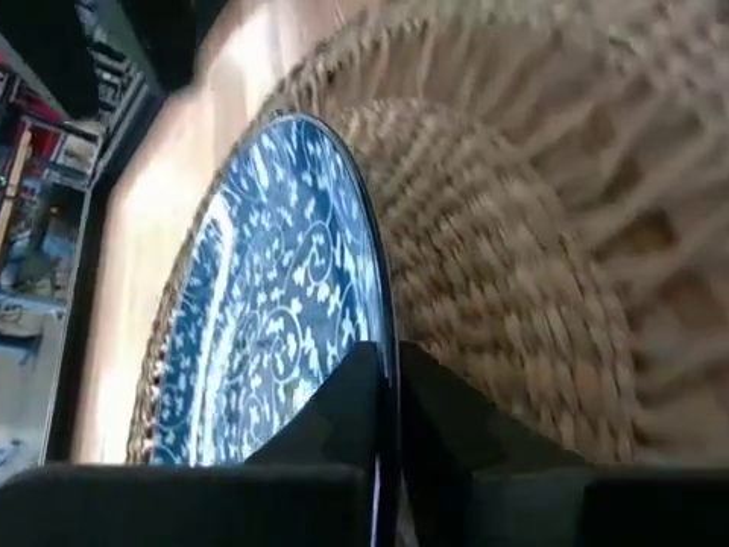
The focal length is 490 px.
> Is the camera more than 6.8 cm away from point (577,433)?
yep
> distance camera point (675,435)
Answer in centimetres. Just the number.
10
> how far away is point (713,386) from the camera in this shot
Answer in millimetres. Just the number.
104
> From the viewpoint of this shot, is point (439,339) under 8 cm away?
nope
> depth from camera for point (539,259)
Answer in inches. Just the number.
6
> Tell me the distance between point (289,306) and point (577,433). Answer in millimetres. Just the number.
100
